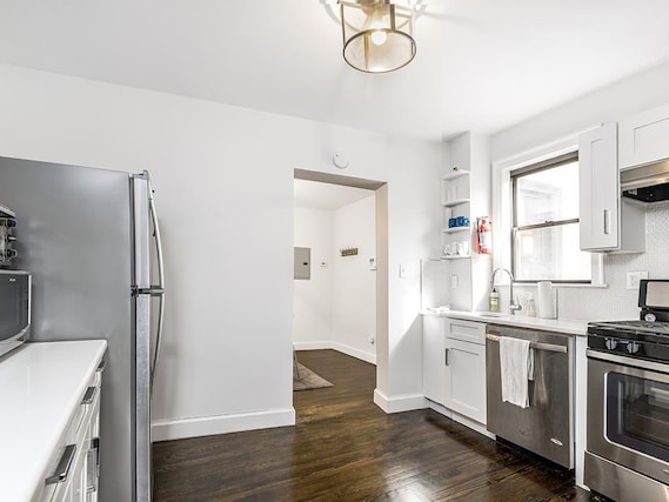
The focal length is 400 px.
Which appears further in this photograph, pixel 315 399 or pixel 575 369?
pixel 315 399

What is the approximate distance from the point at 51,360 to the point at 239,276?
1728 millimetres

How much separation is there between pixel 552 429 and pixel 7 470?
8.60 ft

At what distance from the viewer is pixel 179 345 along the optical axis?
2962 millimetres

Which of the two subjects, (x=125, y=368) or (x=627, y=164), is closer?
(x=125, y=368)

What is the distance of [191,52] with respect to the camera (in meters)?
2.46

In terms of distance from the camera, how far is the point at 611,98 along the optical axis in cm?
275

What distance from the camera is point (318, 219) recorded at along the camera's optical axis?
23.0 ft

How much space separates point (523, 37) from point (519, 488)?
255 cm

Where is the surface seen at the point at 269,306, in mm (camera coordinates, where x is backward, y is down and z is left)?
(-3259, 450, 525)

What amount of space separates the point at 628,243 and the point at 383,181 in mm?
1973

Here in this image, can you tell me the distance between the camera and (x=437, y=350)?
3501 millimetres

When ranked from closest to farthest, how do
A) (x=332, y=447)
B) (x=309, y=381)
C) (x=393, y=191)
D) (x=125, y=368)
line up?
(x=125, y=368) < (x=332, y=447) < (x=393, y=191) < (x=309, y=381)

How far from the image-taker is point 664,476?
6.00ft

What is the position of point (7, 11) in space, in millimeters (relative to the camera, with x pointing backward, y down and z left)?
(-2104, -1240, 1687)

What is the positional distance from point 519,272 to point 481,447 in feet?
5.14

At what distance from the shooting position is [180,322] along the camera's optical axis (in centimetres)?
298

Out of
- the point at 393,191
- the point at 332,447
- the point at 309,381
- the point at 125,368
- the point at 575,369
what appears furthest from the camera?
the point at 309,381

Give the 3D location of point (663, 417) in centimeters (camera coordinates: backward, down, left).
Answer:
(-188, 81, -160)

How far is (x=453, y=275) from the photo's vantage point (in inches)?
151

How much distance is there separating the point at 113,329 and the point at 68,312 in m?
0.20

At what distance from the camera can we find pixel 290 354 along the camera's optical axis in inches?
129

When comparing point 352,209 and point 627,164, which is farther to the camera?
point 352,209
